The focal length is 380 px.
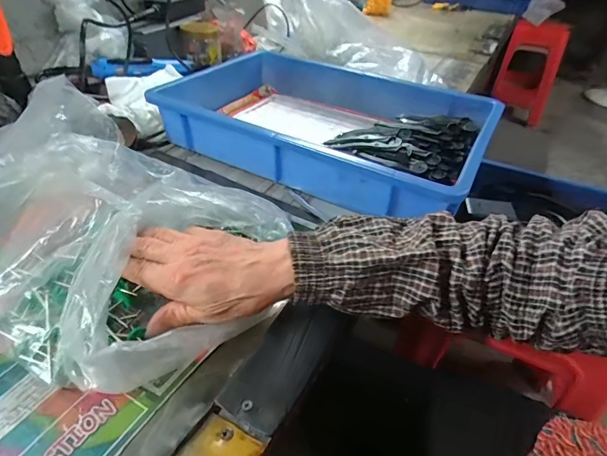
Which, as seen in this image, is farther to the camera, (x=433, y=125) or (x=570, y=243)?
(x=433, y=125)

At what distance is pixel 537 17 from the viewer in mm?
1902

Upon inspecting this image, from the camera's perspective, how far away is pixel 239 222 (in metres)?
0.381

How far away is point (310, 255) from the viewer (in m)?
0.282

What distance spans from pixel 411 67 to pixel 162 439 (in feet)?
2.343

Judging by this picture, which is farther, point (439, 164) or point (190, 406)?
point (439, 164)

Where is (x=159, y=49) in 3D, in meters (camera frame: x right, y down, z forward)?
(-0.280, -0.347, 0.730)

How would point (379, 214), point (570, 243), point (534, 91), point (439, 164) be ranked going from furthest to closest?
point (534, 91) > point (439, 164) > point (379, 214) > point (570, 243)

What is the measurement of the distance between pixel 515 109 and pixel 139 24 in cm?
222.3

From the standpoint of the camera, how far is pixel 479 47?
116.4 cm

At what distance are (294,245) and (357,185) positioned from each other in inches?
6.71

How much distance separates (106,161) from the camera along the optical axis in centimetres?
39.4

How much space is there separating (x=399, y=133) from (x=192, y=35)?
0.497 m

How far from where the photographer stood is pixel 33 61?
63.7cm

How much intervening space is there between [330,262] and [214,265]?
0.287 feet

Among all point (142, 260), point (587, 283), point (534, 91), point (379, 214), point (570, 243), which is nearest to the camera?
point (587, 283)

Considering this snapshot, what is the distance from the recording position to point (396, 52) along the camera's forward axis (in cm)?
74.9

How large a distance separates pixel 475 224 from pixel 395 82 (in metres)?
0.372

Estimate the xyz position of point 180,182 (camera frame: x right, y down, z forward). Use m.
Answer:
(-0.146, -0.054, 0.446)

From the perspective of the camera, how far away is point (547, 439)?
36.6cm

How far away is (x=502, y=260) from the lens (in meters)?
0.285

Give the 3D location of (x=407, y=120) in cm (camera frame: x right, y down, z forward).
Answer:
(16.0, -16.5, 57.8)

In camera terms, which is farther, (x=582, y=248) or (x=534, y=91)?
(x=534, y=91)
